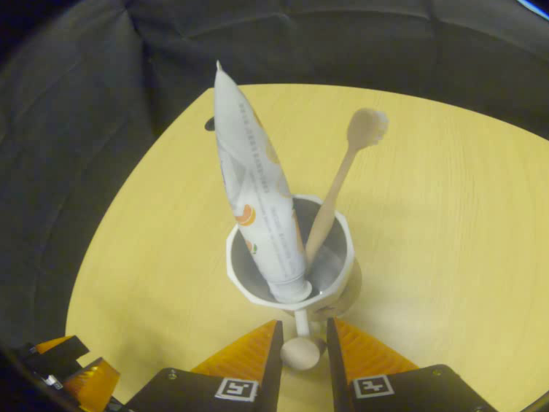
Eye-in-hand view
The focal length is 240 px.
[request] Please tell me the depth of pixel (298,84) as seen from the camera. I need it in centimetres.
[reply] 47.0
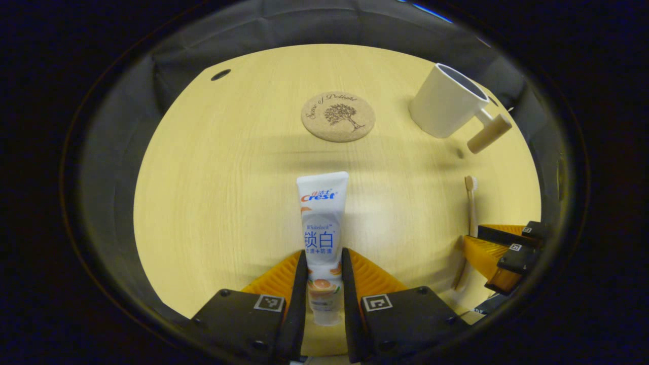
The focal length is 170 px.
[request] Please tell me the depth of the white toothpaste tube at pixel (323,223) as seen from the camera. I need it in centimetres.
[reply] 11.8
